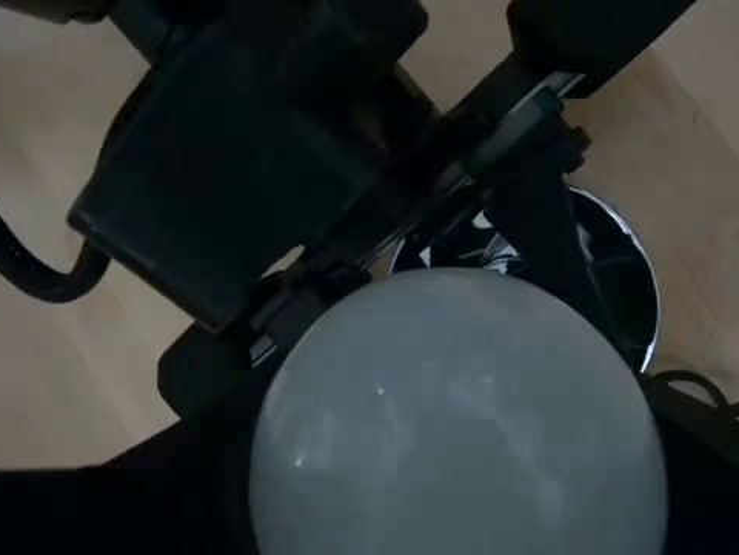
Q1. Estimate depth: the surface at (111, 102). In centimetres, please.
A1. 26.4 centimetres

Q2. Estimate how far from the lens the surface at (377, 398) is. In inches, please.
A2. 2.5 inches

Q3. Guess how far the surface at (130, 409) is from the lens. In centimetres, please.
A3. 28.3 centimetres

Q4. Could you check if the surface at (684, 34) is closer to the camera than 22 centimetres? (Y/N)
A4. Y

